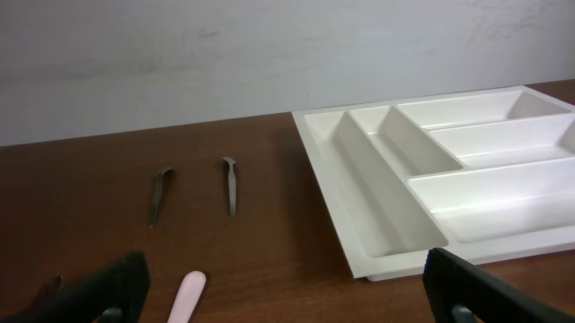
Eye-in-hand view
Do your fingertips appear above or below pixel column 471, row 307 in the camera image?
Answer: above
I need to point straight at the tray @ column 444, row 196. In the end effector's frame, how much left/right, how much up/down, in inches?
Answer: right by 7.2, down by 4.5
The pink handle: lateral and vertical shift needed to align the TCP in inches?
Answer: left by 3.5, down by 6.0
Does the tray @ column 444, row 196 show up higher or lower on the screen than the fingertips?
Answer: higher
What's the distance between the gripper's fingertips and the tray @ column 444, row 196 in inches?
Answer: 12.0
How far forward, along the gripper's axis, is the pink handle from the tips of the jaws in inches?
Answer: 5.1
